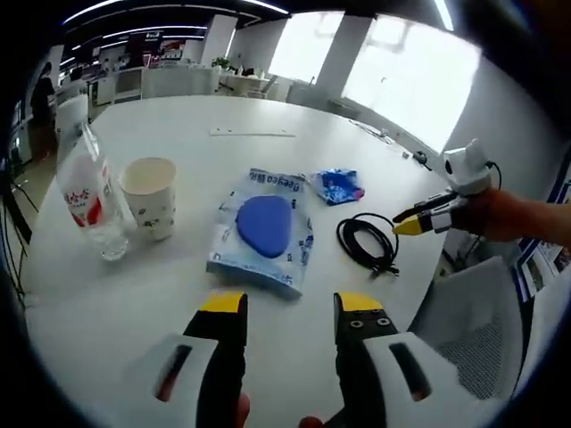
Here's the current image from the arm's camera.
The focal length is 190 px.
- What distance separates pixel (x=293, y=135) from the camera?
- 24.4 inches
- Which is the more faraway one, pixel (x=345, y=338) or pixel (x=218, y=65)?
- pixel (x=218, y=65)
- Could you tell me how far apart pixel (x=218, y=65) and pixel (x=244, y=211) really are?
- 144.1 inches
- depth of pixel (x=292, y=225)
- 10.9 inches
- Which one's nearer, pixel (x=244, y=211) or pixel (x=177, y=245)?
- pixel (x=177, y=245)
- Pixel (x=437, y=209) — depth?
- 8.8 inches
